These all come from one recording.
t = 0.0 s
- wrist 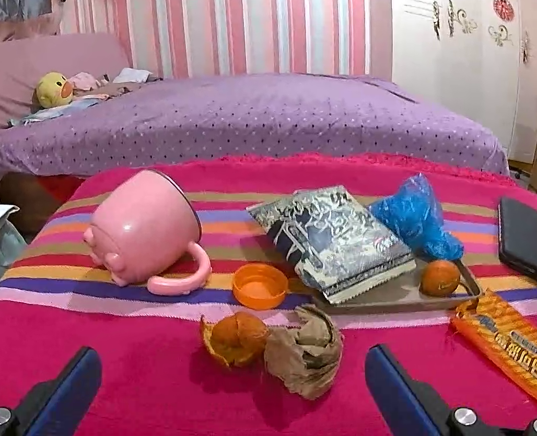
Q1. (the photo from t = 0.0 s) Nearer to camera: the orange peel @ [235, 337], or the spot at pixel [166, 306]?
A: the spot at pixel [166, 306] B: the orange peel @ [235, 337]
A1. B

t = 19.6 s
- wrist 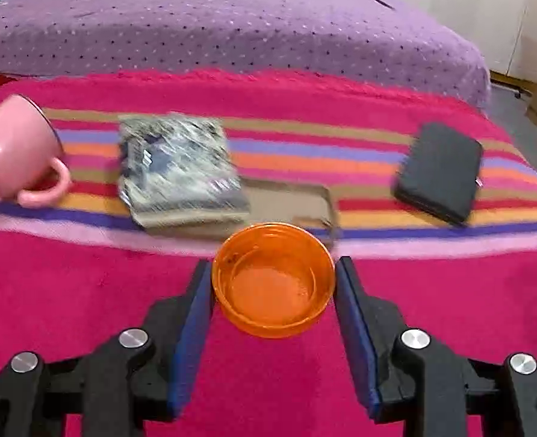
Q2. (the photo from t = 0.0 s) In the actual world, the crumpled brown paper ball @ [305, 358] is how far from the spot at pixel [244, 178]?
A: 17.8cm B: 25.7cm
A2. B

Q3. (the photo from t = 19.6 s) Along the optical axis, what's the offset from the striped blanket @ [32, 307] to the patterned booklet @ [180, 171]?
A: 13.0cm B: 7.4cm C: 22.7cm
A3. B

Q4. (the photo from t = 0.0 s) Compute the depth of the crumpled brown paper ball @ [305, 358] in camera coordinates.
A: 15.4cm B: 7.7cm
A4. A

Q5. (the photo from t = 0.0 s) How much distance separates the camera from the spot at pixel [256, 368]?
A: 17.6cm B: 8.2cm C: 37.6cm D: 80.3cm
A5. A

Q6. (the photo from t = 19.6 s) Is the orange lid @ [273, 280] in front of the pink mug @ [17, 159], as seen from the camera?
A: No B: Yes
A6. B

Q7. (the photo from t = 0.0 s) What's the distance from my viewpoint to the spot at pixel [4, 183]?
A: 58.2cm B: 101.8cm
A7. B

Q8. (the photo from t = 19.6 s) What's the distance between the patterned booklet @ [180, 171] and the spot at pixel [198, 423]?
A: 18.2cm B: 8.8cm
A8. A

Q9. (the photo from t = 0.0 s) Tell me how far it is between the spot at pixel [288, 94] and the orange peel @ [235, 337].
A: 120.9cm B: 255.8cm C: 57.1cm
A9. A

